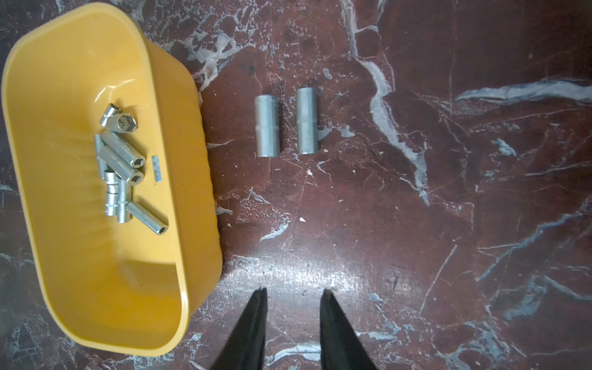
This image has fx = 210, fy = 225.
<question>Calculate the tool-frame translation, excluding approach, that aligns the gripper with the short silver steel socket seen at x=120, y=145.</question>
<answer>left by 17.9 centimeters; up by 2.4 centimeters</answer>
<question>In 3D, how far are the fingertips from the slim silver steel socket seen at x=126, y=172?</question>
<answer>~21.6 centimeters</answer>
<question>How far ahead along the tool axis is the thin socket seen at x=136, y=210 from the TCP?</question>
<answer>~12.2 centimeters</answer>
